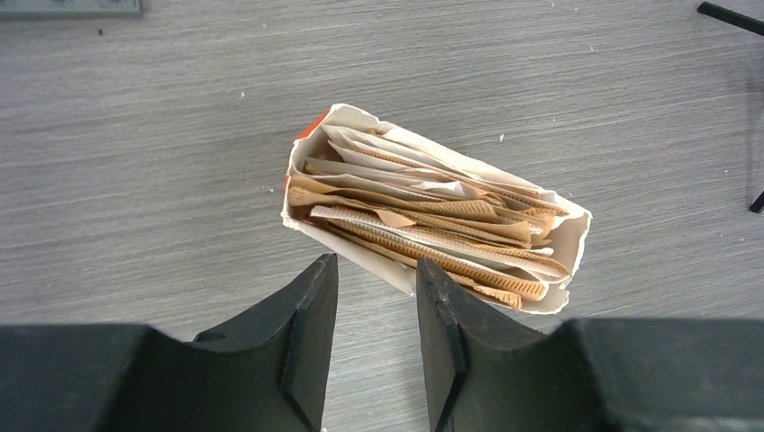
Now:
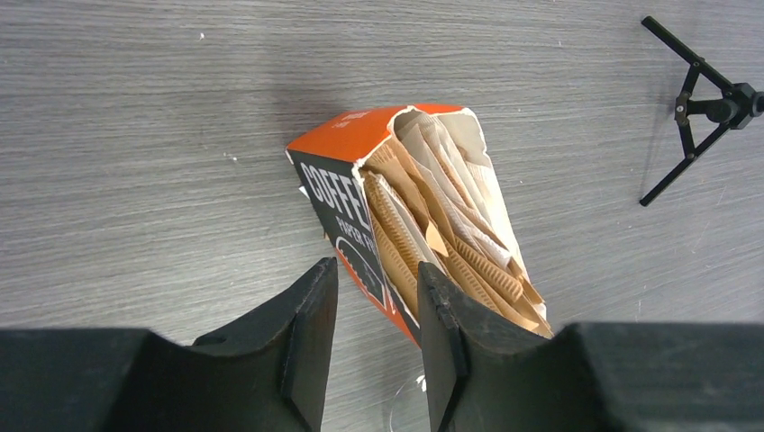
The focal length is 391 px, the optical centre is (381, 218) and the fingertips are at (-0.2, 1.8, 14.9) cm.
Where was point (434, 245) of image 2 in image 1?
[396, 223]
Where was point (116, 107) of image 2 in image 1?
[181, 156]
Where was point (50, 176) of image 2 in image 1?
[136, 213]
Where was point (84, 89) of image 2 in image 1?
[160, 146]
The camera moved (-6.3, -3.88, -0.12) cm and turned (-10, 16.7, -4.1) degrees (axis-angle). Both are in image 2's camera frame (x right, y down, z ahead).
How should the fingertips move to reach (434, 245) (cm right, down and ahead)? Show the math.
Same point in image 1: (396, 223)
Lens distortion: small
Without the rotation = (396, 223) rotated by (10, -16.7, 4.1) degrees = (281, 150)
Parallax in x = 281 - 434 = -153 px
Pixels from centre = 281 - 381 = -100 px
Depth = (focal length * move right - pixels from centre * move ahead) / parallax = (391 * (-6.3) - (-100) * (-0.12)) / (-153) = (-2463.3 - 12) / (-153) = -2475.3 / (-153) = 16.2 cm
Right of the camera = (x - centre x) * depth / focal length = (434 - 381) * 16.2 / 391 = 2.2 cm
Down from the camera = (y - centre y) * depth / focal length = (245 - 218) * 16.2 / 391 = 1.1 cm
Offset = (right, down, depth) - fingertips = (2.2, 1.1, 16.2) - (-0.2, 1.8, 14.9) = (2.4, -0.7, 1.3) cm
Between the fingers? maybe
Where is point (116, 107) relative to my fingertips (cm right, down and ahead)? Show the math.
Same point in image 1: (181, 156)
Lens distortion: small
Without the rotation = (181, 156) rotated by (10, -16.7, 4.1) degrees = (-2, 35)
Parallax in x = -2 - 116 = -118 px
Pixels from centre = -2 - 381 = -383 px
Depth = (focal length * move right - pixels from centre * move ahead) / parallax = (391 * (-6.3) - (-383) * (-0.12)) / (-118) = (-2463.3 - 45.96) / (-118) = -2509.26 / (-118) = 21.3 cm
Right of the camera: about -14.6 cm
Down from the camera: about -6.1 cm
Offset = (right, down, depth) - fingertips = (-14.6, -6.1, 21.3) - (-0.2, 1.8, 14.9) = (-14.4, -7.9, 6.4) cm
Between the fingers? no
